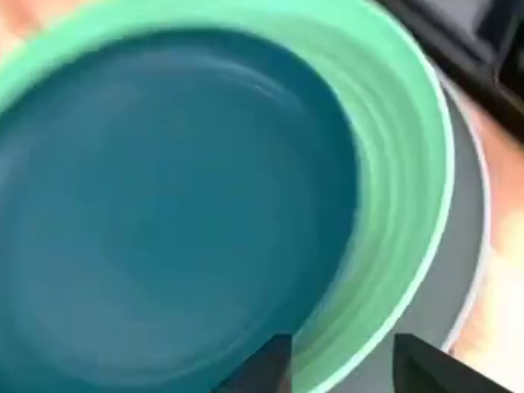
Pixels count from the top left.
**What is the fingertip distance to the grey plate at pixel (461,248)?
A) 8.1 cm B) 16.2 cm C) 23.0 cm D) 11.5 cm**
D) 11.5 cm

